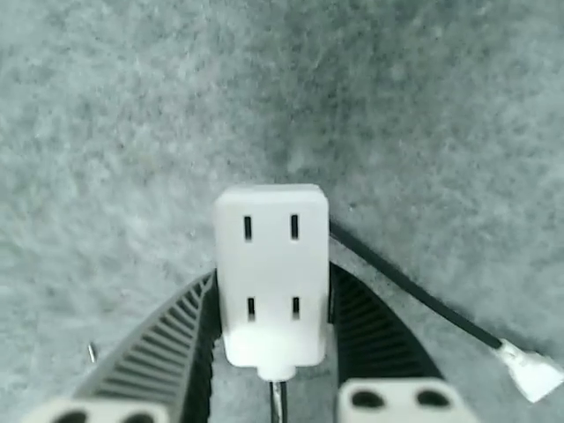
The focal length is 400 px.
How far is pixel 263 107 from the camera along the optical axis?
0.466 ft

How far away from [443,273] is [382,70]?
0.308ft

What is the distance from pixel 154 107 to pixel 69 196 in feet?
0.184

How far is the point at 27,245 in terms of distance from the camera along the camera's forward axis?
0.587 ft

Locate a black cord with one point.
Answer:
(405, 285)

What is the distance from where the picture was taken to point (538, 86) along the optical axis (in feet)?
0.444

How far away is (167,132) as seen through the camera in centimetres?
14.9

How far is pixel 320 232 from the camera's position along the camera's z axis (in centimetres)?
11.3

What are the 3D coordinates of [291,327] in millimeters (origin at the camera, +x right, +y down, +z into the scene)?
(5, 36, 120)

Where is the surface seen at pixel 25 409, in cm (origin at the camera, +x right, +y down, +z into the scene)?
(-14.8, 12.0, 23.8)

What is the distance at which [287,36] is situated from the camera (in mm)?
132

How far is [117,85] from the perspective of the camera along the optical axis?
0.459 ft

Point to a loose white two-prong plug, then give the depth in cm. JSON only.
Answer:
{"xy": [533, 374], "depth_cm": 19.3}

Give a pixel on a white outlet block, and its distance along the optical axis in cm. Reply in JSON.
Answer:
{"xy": [271, 265], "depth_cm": 11.5}

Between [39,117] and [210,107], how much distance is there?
0.215 feet

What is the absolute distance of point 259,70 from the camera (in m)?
0.137

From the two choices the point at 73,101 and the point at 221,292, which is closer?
the point at 221,292

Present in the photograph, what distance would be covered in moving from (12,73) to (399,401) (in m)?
0.156

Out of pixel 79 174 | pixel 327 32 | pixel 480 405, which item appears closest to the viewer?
pixel 327 32

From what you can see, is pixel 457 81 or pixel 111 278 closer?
pixel 457 81
